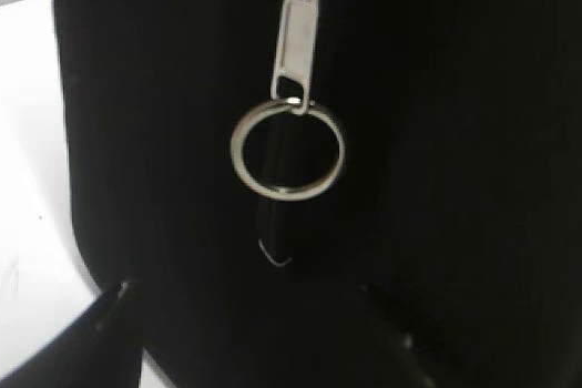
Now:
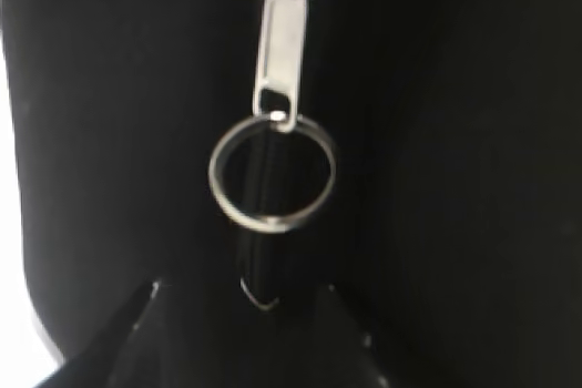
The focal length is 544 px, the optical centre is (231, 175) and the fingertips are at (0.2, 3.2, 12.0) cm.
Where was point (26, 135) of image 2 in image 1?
[74, 103]
